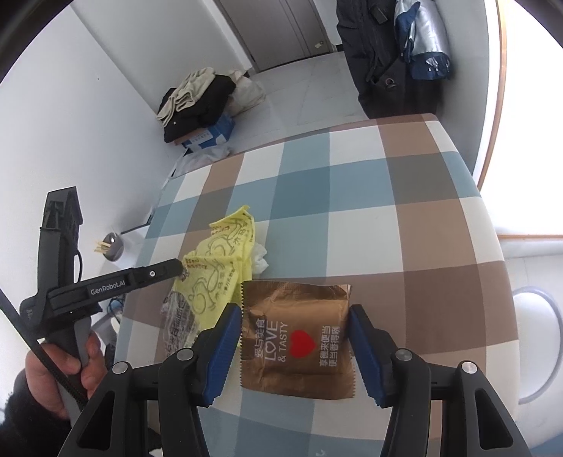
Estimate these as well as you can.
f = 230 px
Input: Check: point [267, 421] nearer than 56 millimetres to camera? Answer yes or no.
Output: No.
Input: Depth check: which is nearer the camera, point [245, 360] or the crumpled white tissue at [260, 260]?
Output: point [245, 360]
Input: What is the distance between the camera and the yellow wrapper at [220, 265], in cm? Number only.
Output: 20.0
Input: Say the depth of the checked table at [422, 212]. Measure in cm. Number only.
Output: 17.6
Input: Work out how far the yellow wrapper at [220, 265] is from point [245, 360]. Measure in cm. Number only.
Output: 10.2
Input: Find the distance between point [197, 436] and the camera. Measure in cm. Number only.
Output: 3.9
